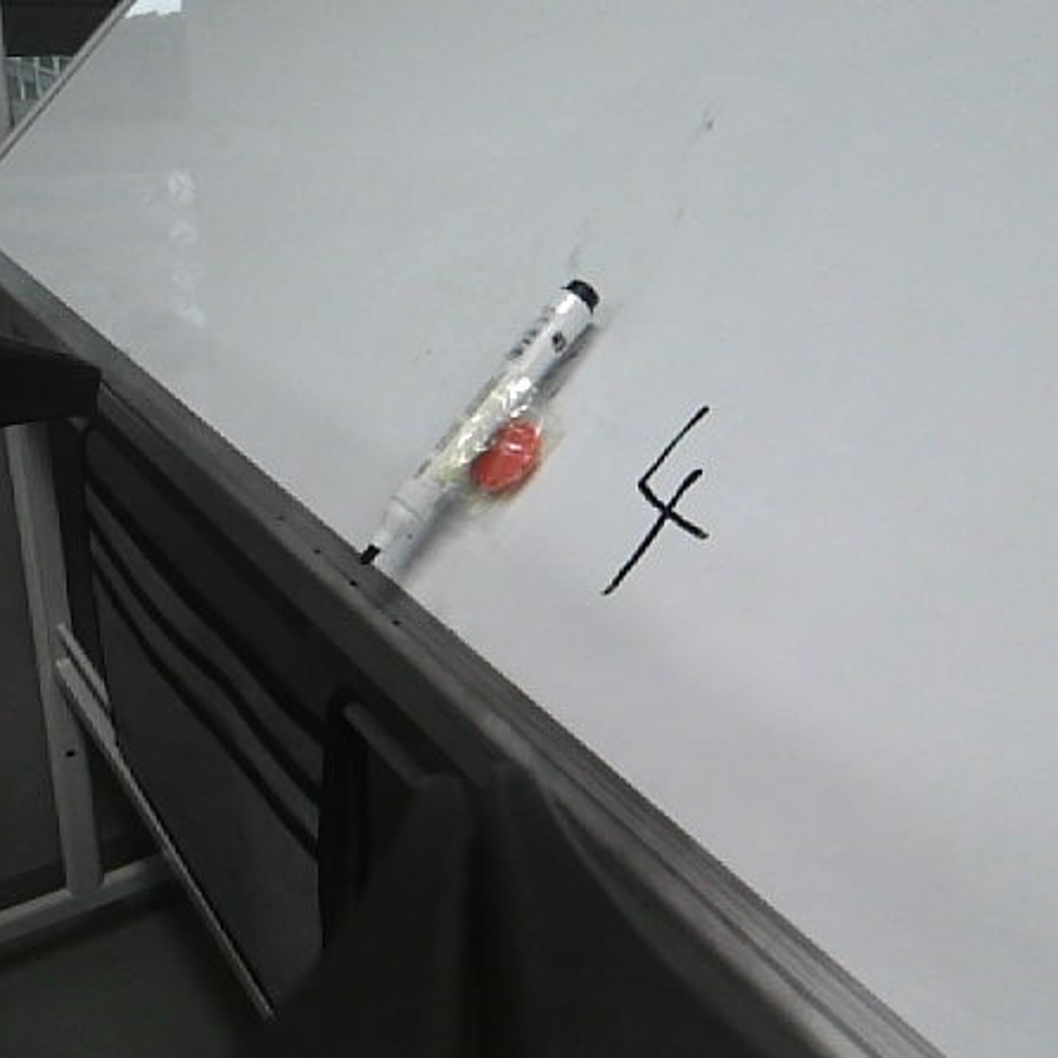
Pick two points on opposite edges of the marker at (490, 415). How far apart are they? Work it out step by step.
Physical size ≈ 12.5 cm
Endpoints: (382, 551), (592, 290)
Size in the image = sqrt((592 - 382)^2 + (551 - 290)^2) = 335 px
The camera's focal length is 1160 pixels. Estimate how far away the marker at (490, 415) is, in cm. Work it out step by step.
Distance = focal length * physical size / size in the image = 1160 * 12.5 / 335 = 43.3 cm
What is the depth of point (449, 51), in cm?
59.6
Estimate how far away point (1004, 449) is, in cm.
32.1
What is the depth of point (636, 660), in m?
0.35
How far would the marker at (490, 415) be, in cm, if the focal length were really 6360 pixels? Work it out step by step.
Distance = focal length * physical size / size in the image = 6360 * 12.5 / 335 = 237.3 cm
